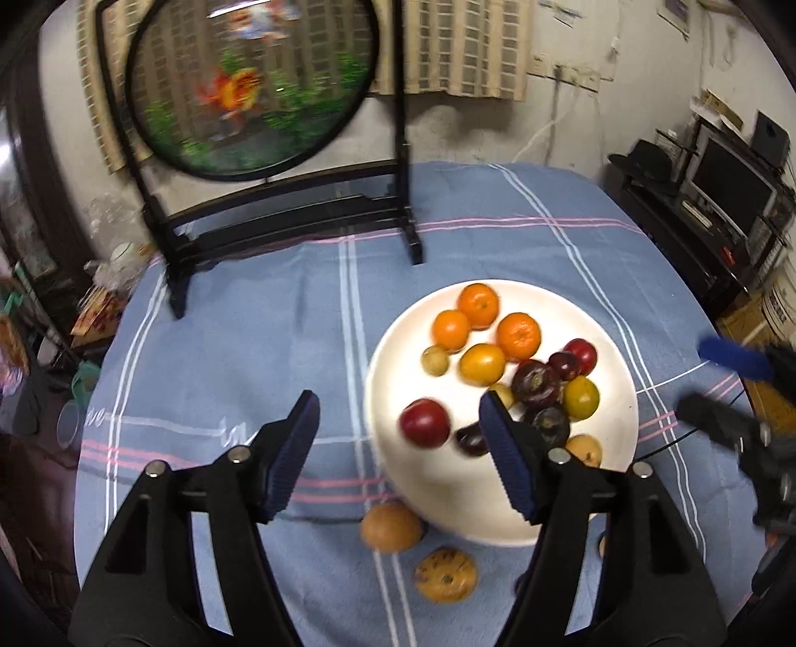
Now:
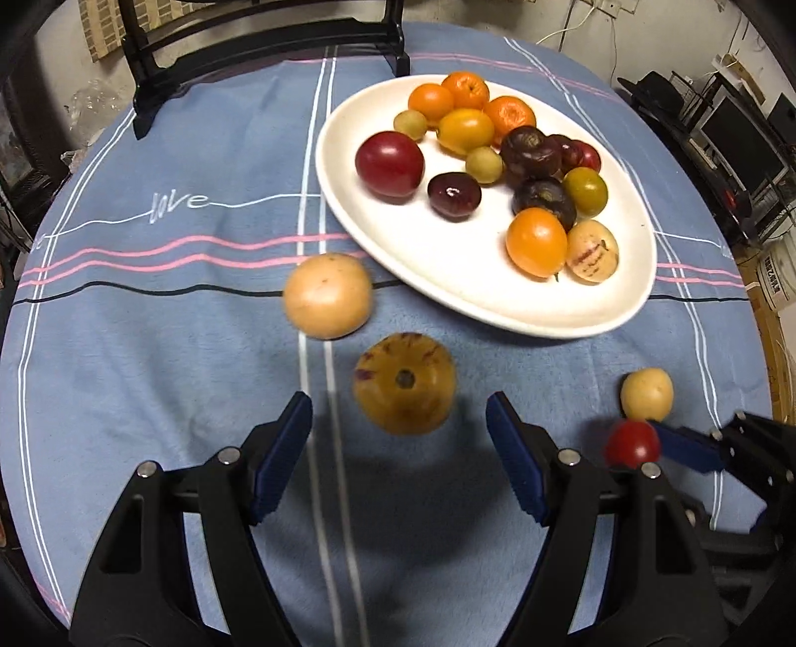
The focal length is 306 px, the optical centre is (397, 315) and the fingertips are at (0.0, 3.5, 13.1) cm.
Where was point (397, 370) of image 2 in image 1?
[442, 576]
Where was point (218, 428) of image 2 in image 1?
[324, 602]
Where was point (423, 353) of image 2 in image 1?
[457, 566]
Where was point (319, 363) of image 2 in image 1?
[389, 566]
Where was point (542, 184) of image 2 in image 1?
[544, 413]
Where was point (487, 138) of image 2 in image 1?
[500, 371]
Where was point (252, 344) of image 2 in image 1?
[342, 557]
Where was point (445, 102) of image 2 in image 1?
[463, 329]
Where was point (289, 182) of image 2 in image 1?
[343, 424]
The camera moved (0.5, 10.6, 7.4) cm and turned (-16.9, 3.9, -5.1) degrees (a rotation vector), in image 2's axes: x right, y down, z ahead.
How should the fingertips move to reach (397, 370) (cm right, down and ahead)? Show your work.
Same point in image 1: (442, 576)
Lens distortion: too large to triangulate
Estimated depth ≈ 12.3 cm
Right of the camera = (x - centre x) * depth / focal length = (397 - 397) * 12.3 / 306 = 0.0 cm
Down from the camera = (y - centre y) * depth / focal length = (370 - 315) * 12.3 / 306 = 2.2 cm
Offset = (right, down, depth) - fingertips = (0.0, 2.2, 12.3) - (0.0, 3.5, 13.1) = (0.0, -1.3, -0.8) cm
Between the fingers? maybe
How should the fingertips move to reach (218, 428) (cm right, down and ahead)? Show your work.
Same point in image 1: (324, 602)
Lens distortion: too large to triangulate
Estimated depth ≈ 12.8 cm
Right of the camera ≈ -9.1 cm
Down from the camera ≈ 5.7 cm
Offset = (right, down, depth) - fingertips = (-9.1, 5.7, 12.8) - (0.0, 3.5, 13.1) = (-9.1, 2.2, -0.3) cm
Between the fingers? no
